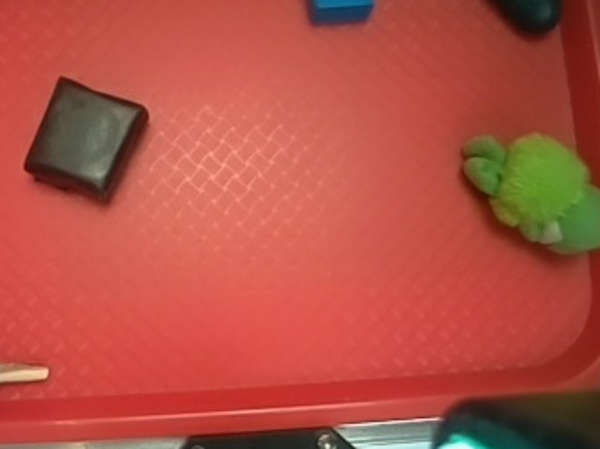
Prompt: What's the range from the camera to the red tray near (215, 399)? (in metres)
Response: I'd say 0.275 metres.

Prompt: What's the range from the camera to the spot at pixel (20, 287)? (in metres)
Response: I'd say 0.275 metres.

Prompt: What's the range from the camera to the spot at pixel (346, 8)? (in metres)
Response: I'd say 0.302 metres.

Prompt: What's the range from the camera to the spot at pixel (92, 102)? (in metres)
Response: I'd say 0.271 metres.

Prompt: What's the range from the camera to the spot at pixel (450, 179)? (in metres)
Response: I'd say 0.313 metres.

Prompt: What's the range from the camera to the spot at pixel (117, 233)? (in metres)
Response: I'd say 0.285 metres.

